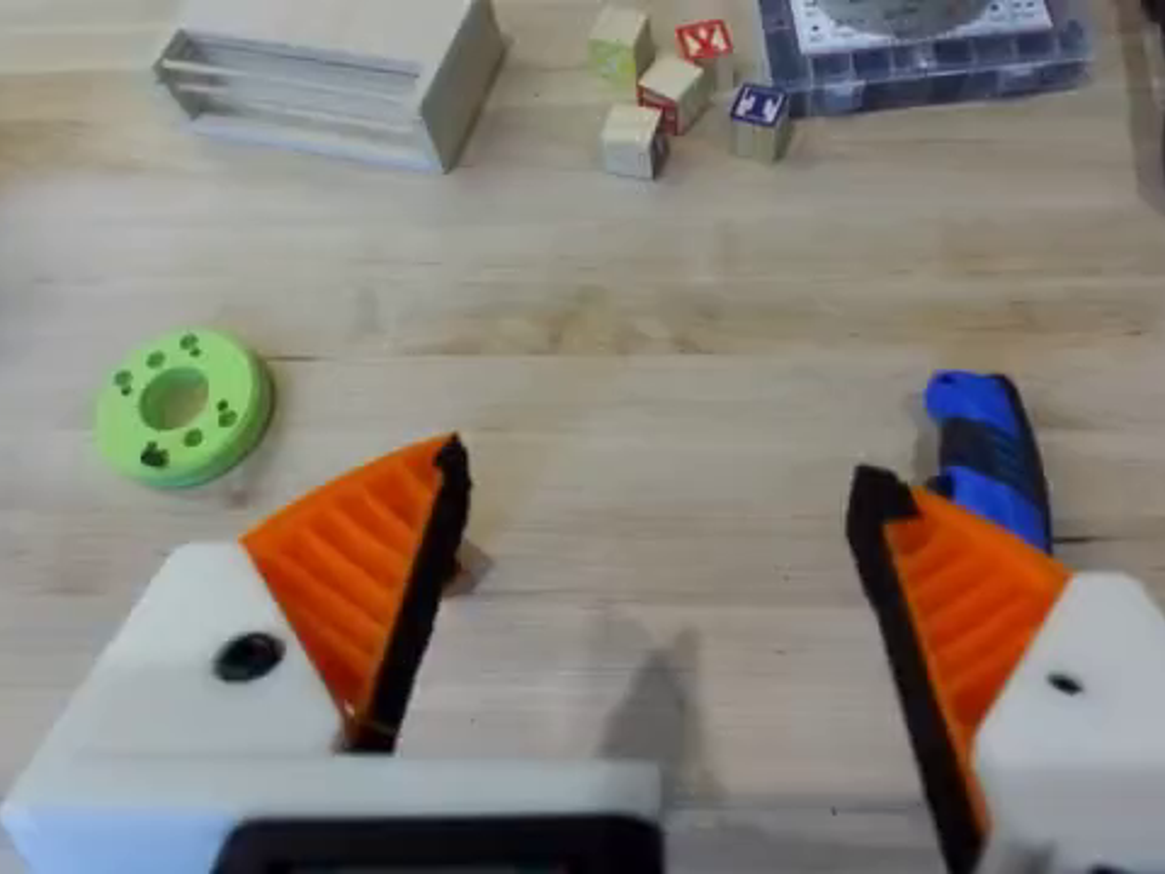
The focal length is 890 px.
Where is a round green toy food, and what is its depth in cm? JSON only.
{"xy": [185, 401], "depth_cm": 48.6}
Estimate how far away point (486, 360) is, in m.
0.487
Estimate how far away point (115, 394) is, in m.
0.472
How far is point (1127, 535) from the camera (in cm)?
42.0
